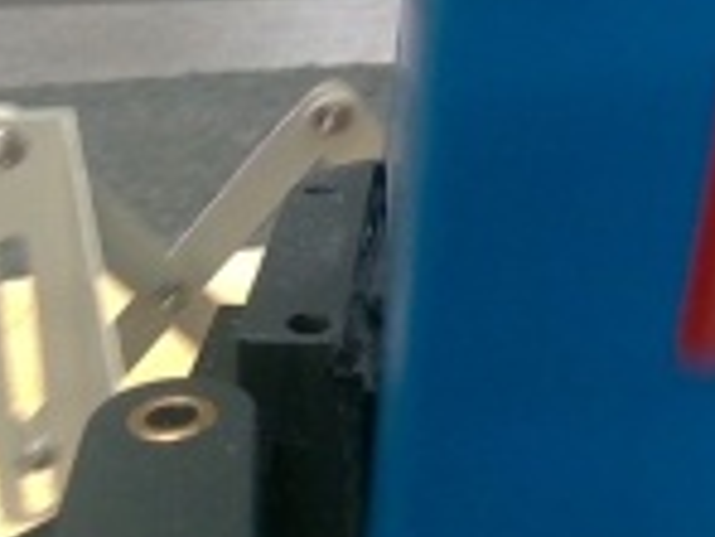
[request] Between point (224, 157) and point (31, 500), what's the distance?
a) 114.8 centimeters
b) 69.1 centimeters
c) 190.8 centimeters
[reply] a
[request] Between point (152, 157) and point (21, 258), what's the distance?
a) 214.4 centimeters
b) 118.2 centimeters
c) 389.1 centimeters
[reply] b
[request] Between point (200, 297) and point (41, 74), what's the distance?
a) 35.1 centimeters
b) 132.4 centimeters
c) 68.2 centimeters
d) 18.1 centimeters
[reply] b
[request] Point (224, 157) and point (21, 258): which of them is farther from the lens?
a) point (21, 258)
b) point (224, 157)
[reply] b
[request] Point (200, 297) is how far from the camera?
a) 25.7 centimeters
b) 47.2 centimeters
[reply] a
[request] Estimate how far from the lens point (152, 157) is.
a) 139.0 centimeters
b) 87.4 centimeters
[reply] a
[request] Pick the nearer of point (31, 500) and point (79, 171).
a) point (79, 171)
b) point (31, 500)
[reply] a
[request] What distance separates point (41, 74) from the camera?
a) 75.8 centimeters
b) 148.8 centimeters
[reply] b
